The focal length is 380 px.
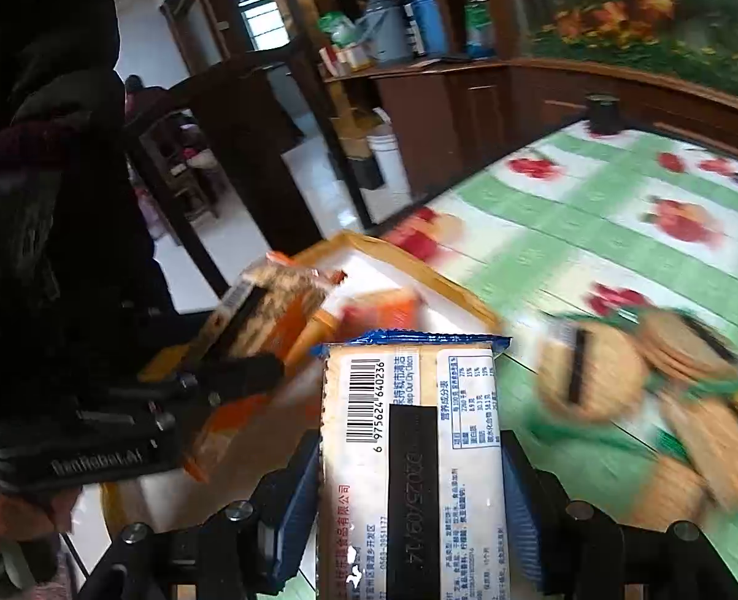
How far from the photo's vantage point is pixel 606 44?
815 millimetres

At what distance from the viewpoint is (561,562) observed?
55mm

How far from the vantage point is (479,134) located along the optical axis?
1.35 m

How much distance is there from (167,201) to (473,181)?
0.48m

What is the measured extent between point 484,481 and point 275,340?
11.5cm

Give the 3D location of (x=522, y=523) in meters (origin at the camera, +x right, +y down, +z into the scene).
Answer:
(0.036, 0.053, 0.073)

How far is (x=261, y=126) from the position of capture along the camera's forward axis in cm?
64.7

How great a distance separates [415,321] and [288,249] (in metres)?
0.52

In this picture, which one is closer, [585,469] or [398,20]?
[585,469]

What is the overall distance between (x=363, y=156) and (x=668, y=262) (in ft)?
6.55

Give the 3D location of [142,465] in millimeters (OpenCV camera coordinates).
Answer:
(-77, 52, 101)

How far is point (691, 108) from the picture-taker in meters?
0.68

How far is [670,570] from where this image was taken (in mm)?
42

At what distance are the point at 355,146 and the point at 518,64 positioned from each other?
1161 mm

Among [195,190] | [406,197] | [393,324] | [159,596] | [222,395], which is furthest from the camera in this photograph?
[195,190]

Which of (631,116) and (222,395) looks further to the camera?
(631,116)

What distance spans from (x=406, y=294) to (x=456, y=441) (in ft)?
0.59

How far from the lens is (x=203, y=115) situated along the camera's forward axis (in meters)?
0.57

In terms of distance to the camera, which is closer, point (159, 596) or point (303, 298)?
point (159, 596)

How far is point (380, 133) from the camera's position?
1906 mm

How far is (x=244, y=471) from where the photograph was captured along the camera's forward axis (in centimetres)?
23.2

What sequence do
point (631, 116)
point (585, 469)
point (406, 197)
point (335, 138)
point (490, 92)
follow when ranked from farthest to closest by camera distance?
point (406, 197) → point (490, 92) → point (631, 116) → point (335, 138) → point (585, 469)

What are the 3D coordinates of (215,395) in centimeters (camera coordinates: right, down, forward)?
(-6.3, 3.7, 14.1)
